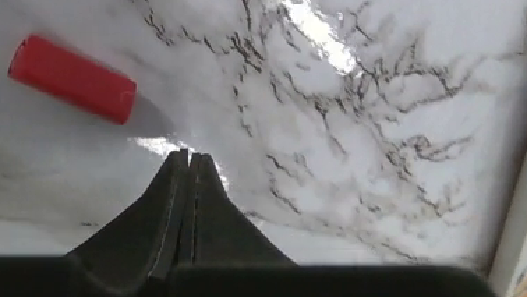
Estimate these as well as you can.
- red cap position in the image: (73,80)
